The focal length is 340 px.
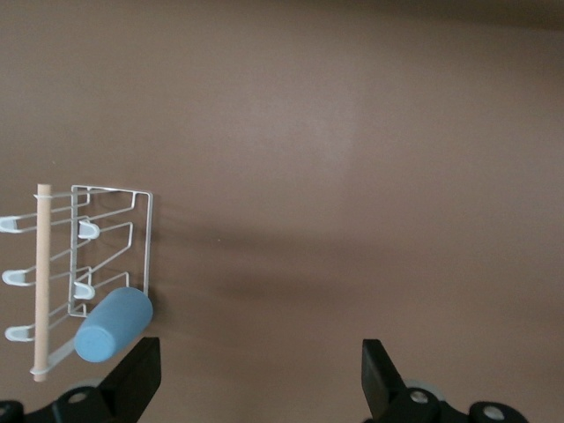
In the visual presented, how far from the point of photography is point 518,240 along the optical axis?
57.0cm

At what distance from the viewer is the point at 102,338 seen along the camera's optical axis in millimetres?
442

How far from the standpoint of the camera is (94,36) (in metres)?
0.538

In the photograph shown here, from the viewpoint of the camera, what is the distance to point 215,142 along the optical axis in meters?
0.556

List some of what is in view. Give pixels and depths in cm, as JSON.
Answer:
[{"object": "rack", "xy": [141, 238], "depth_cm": 58.0}, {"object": "white hooks", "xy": [15, 278], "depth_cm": 43.1}, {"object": "wooden dowel", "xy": [40, 281], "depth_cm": 41.4}]

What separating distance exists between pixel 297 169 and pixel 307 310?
0.243m

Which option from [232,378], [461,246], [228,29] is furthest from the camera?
[232,378]

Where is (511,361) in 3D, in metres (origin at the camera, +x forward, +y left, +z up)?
(0.599, -0.401, -0.259)

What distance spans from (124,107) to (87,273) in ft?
0.918

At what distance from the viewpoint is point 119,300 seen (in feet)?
1.627

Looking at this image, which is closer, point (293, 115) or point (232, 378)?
point (293, 115)

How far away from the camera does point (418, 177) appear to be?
21.99 inches

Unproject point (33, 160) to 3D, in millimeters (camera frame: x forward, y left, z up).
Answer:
(566, 420, 91)

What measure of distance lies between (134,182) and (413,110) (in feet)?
1.548

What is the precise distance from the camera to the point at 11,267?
1.942ft

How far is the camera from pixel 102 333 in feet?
1.451

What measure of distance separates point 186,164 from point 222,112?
0.103m

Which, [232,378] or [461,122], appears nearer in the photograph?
[461,122]
